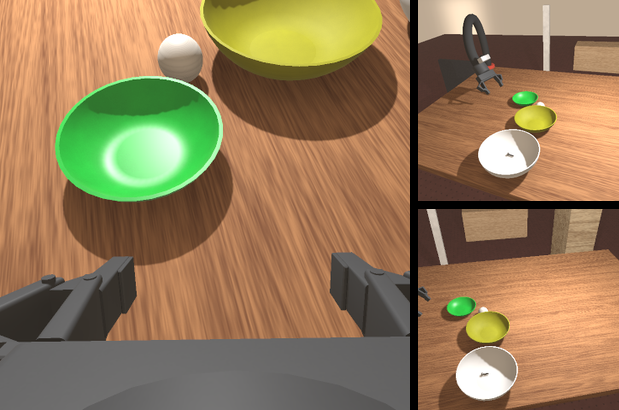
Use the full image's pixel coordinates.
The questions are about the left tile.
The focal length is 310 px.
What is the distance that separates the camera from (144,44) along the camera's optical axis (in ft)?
1.151

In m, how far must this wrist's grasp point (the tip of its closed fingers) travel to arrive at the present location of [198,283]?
0.078

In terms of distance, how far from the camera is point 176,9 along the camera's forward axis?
38.3 cm

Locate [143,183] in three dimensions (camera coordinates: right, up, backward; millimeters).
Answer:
(-48, 17, -252)

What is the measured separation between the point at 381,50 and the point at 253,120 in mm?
178

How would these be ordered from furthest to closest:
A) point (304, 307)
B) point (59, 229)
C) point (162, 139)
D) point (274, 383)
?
point (162, 139) → point (59, 229) → point (304, 307) → point (274, 383)

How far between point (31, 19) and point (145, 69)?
0.570ft

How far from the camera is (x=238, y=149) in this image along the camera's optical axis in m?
0.269

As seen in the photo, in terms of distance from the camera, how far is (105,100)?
0.899 feet

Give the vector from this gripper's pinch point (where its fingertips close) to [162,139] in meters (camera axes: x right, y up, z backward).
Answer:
(-0.049, 0.088, -0.134)

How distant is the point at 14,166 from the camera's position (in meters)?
0.273

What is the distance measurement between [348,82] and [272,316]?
24.4 centimetres

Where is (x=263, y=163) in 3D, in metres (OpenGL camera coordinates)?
(0.049, 0.035, -0.260)

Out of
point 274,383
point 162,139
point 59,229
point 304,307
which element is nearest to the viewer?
point 274,383

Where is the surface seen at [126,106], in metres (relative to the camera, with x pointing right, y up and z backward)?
(-0.069, 0.087, -0.281)

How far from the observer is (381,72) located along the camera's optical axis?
31.0cm

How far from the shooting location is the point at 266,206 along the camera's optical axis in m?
0.239

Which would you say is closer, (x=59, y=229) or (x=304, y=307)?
(x=304, y=307)

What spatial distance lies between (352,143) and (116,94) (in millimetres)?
210

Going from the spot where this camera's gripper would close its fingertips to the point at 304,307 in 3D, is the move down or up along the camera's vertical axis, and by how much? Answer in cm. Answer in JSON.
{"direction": "down", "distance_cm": 3.5}

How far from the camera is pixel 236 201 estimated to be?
24.3cm

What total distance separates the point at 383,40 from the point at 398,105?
103mm

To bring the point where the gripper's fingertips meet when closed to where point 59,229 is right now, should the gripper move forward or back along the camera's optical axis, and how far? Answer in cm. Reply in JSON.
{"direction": "forward", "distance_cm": 10.0}

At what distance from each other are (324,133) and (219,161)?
0.099 meters

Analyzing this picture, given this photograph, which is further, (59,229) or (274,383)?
(59,229)

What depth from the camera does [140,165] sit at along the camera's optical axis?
0.261 meters

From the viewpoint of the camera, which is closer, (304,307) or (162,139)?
(304,307)
